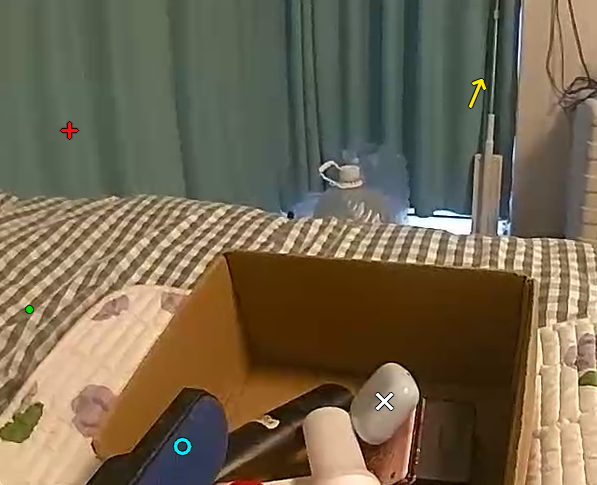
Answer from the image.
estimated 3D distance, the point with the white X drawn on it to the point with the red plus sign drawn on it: 47 in
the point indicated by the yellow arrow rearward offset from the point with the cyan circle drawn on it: 77 in
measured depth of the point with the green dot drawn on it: 20 in
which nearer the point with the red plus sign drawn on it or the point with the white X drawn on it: the point with the white X drawn on it
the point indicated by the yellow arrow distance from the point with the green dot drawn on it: 76 in
